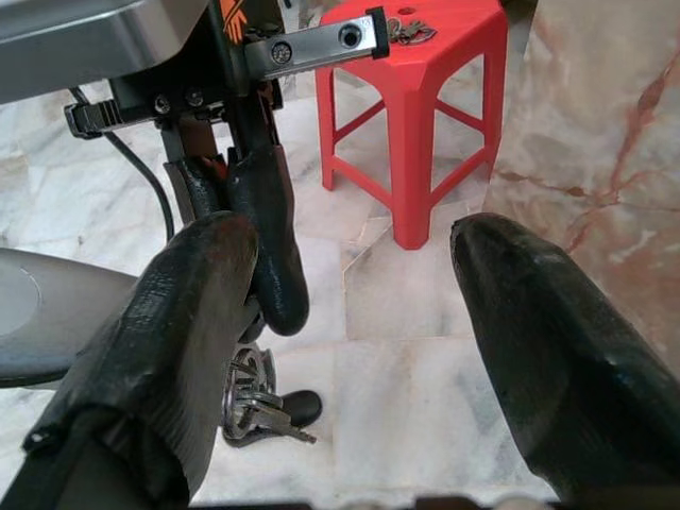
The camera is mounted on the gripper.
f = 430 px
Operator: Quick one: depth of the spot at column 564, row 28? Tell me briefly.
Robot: Somewhere near 16in.
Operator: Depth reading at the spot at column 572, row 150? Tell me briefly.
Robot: I'd say 18in.
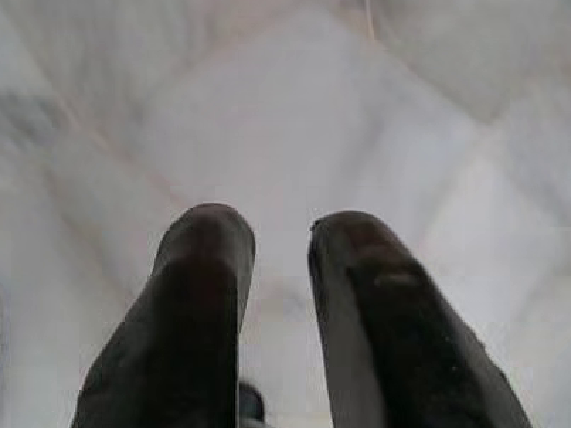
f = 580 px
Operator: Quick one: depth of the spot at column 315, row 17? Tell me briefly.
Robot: Somewhere near 26in.
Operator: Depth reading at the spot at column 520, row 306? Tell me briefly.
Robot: I'd say 26in.
